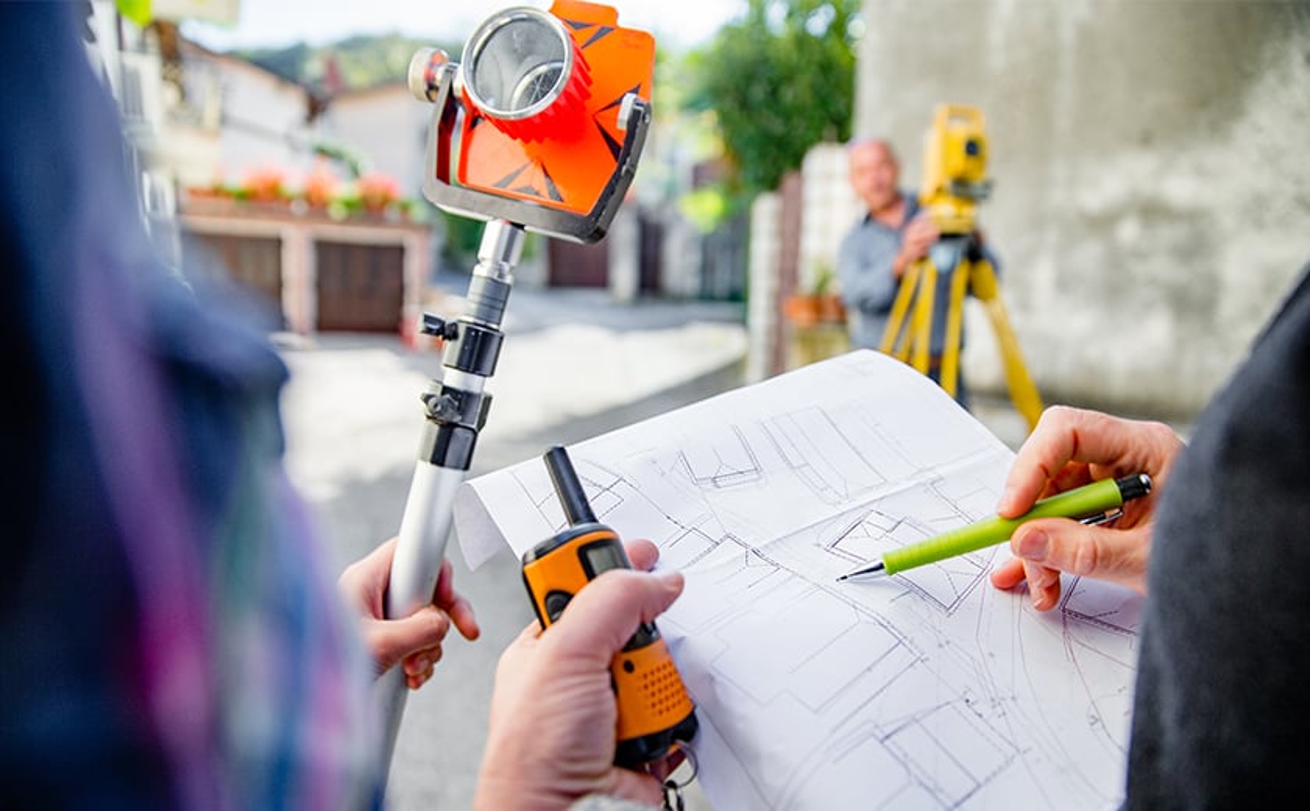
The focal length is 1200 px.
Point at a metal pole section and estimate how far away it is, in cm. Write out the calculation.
Pixel: (446, 440)
Edges: (385, 772), (502, 220)
Size in the image = sqrt((502 - 385)^2 + (772 - 220)^2) = 564 px
Actual size: about 39.9 cm
Distance from the camera = focal length * actual size / size in the image = 1200 * 39.9 / 564 = 84.9 cm
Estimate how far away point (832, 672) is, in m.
0.829
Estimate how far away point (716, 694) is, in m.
0.825
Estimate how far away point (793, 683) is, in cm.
82.1
